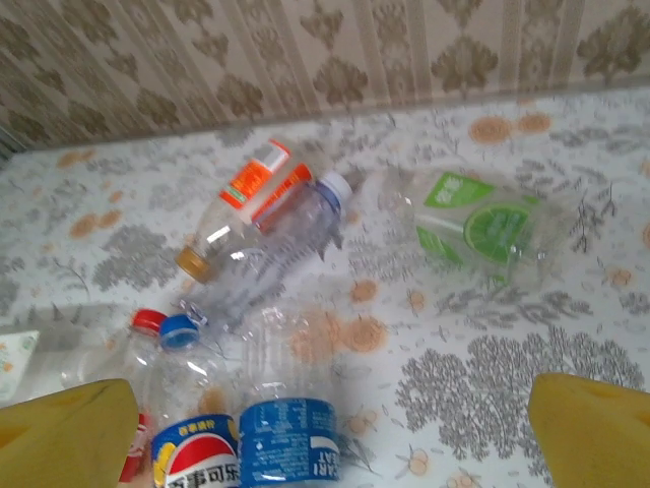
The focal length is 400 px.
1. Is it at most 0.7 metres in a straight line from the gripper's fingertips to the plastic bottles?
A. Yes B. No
A.
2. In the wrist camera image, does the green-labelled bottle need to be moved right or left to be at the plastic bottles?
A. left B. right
A.
